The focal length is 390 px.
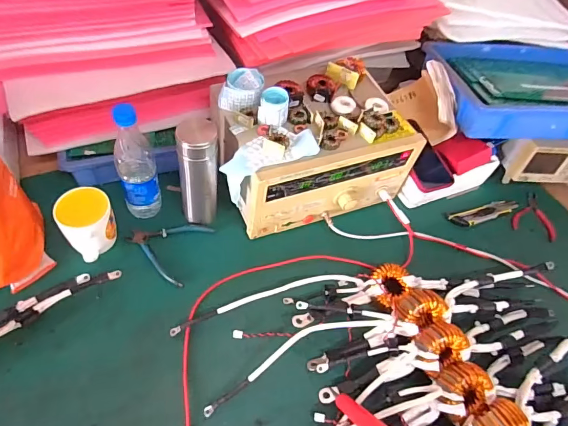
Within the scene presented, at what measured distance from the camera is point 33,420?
48.2 cm

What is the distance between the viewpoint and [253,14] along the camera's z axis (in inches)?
25.83

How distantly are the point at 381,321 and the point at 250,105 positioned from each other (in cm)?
40.1

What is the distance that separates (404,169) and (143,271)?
49.5 cm

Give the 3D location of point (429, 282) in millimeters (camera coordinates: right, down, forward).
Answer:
(239, 115, 665)

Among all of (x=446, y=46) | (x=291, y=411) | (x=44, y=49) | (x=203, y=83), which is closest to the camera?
(x=291, y=411)

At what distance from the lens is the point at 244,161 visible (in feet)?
1.95

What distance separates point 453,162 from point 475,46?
0.31 meters

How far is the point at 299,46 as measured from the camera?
0.73 m

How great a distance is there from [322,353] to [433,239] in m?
0.30

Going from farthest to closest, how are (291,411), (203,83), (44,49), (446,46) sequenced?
(446,46) > (203,83) > (44,49) > (291,411)

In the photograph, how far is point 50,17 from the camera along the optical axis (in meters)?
0.60

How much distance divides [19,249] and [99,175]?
0.19 metres

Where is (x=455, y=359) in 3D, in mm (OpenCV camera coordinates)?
(243, 209, 577)

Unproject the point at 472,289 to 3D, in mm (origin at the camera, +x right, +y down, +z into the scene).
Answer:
(308, 126, 665)

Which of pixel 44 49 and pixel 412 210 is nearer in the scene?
pixel 44 49

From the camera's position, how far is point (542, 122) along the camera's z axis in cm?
76.1

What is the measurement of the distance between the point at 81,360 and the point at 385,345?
0.44 m

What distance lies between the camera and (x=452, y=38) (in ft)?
2.89

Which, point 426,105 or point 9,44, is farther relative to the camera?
point 426,105

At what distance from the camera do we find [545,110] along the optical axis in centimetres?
73.9

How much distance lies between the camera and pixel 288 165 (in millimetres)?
589

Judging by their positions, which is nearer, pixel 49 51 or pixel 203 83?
pixel 49 51
